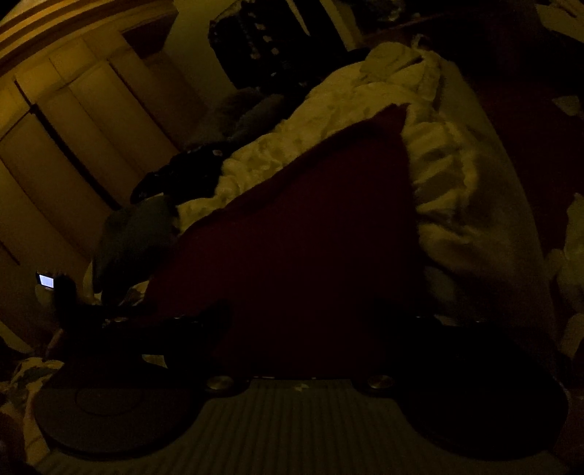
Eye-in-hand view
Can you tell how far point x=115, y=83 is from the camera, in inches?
It's about 62.9 in away.
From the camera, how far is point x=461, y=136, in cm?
Roughly 19.2 cm from the viewpoint.
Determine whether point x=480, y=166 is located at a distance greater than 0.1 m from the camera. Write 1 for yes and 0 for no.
1
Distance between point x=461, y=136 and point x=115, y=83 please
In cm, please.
Approximately 248.0 cm.
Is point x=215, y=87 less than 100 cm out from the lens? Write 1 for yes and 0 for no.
0
